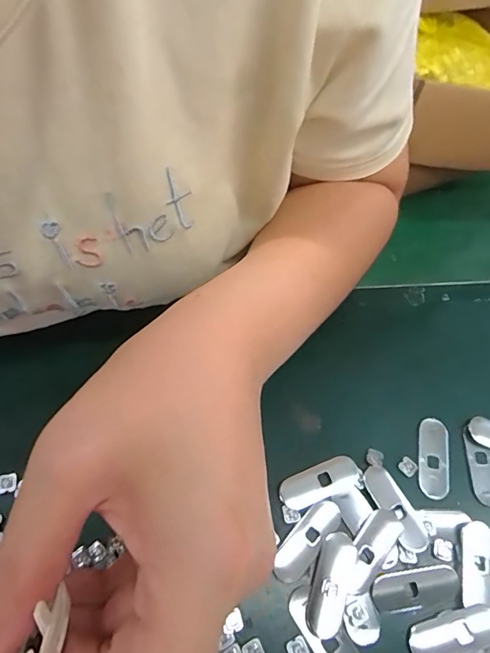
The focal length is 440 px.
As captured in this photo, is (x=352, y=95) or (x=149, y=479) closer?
(x=149, y=479)

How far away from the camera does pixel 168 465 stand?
0.364ft

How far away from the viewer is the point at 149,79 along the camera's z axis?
16.3 cm

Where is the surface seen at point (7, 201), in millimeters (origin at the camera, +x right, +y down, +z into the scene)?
(-101, -53, 184)

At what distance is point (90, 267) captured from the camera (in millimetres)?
212

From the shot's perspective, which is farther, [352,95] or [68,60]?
[352,95]

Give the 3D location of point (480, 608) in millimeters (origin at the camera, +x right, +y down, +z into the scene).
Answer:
(127, 152, 234)

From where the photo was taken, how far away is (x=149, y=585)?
0.327 ft

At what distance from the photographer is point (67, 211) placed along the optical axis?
0.631 ft

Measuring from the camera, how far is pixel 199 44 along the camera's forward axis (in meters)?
0.163

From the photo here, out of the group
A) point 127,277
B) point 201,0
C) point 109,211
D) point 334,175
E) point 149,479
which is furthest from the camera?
point 334,175

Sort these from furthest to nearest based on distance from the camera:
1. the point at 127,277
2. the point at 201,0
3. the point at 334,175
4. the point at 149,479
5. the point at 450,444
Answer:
1. the point at 450,444
2. the point at 334,175
3. the point at 127,277
4. the point at 201,0
5. the point at 149,479

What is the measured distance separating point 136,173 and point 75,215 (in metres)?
0.036

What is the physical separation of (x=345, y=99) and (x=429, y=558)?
248 mm

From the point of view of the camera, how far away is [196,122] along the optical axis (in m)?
0.183

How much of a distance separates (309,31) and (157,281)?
12.8cm

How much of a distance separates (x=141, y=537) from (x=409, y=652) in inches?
8.08

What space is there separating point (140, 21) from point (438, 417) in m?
0.276

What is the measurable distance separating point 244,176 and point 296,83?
5.2 cm

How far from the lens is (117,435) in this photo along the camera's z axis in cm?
11.5

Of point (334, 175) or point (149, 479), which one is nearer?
point (149, 479)

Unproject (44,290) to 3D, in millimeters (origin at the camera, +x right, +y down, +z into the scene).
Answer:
(-103, -19, 223)

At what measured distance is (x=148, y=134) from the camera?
0.174 m
